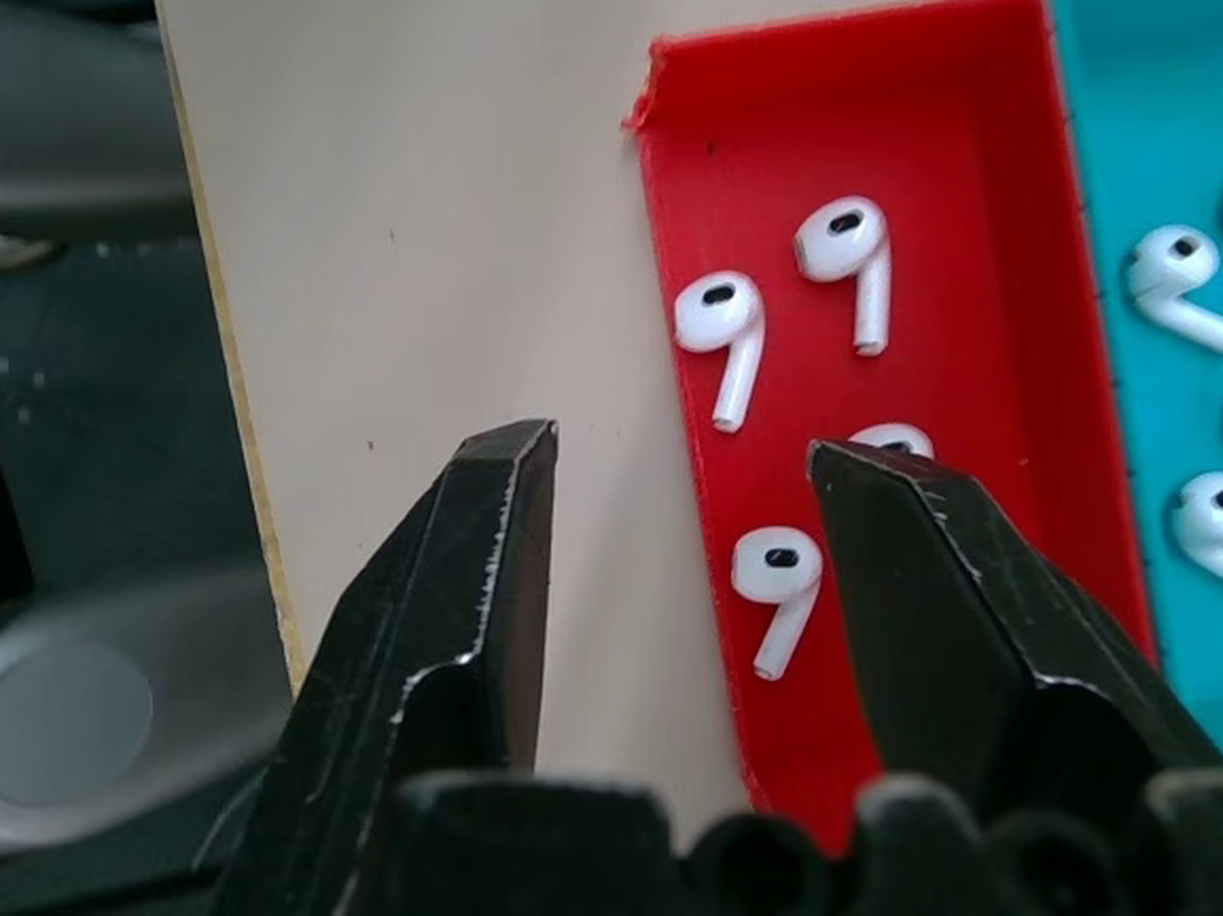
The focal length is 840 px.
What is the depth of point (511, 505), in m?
0.075
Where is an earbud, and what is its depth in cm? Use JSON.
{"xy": [778, 565], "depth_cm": 16.4}
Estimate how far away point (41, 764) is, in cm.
28.4
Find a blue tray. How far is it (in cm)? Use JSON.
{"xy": [1190, 79], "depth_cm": 16.7}
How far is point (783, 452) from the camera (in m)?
0.169
